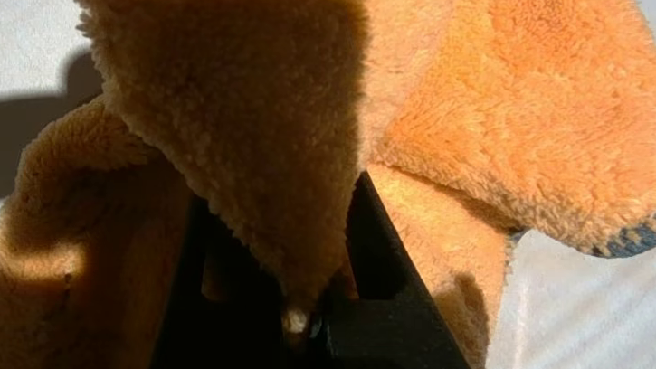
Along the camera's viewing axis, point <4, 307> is 10 centimetres out.
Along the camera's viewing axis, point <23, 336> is 10 centimetres out.
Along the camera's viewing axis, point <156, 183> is 11 centimetres out.
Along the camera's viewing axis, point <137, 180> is 11 centimetres out.
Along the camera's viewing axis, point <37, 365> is 10 centimetres out.
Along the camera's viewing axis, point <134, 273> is 11 centimetres out.
